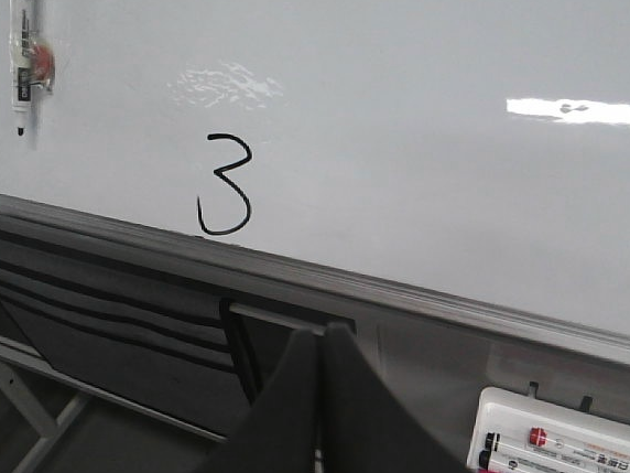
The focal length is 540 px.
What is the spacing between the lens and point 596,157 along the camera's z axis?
1.021 ft

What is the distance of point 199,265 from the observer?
446 millimetres

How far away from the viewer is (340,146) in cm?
37.4

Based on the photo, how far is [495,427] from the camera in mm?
443

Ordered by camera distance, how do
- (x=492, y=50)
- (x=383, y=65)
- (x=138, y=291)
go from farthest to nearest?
1. (x=138, y=291)
2. (x=383, y=65)
3. (x=492, y=50)

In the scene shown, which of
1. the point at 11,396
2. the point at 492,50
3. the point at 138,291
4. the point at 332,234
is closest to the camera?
the point at 492,50

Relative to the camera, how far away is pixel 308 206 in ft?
1.290

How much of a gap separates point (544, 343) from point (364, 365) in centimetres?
28.2

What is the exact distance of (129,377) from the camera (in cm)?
74.3

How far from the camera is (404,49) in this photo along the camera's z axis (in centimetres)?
34.3

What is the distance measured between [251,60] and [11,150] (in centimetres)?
26.5

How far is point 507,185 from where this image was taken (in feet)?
1.097

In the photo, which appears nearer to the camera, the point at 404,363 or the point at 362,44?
the point at 362,44

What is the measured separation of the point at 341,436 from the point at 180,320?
1.725 feet

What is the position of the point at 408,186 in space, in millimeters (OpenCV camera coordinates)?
(62, -33, 360)

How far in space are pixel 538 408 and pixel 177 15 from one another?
0.419 metres

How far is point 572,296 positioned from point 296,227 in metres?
0.189

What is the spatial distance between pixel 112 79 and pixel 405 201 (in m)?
0.263

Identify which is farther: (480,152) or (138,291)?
(138,291)

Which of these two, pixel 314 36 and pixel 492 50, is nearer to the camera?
pixel 492 50

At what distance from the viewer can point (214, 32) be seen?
0.398 metres

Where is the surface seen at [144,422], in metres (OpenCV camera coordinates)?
(-0.390, 0.426, 1.265)

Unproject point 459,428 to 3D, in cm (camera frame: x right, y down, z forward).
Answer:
(13.7, 18.1, 51.9)
